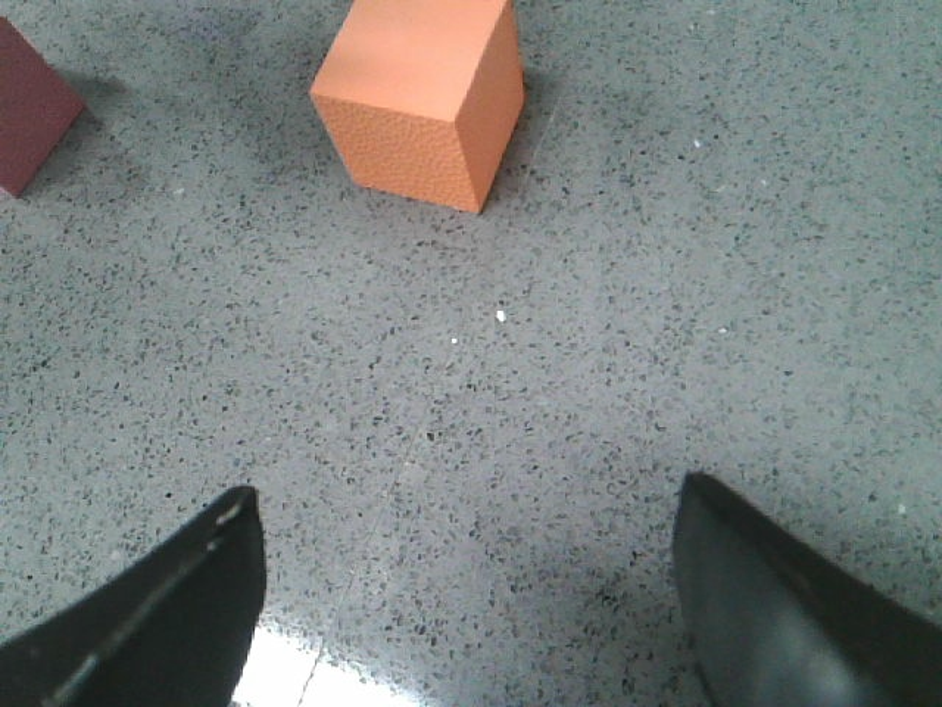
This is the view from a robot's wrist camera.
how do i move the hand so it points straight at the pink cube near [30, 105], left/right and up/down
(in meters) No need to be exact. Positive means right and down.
[-0.21, -0.05]

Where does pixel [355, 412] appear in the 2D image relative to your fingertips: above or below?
above

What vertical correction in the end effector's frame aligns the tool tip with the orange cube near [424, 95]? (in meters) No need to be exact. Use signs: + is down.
-0.06

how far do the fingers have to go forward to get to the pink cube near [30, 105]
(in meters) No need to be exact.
0.26

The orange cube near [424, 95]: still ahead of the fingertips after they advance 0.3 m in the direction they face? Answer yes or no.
no

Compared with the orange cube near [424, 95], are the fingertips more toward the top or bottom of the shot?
bottom

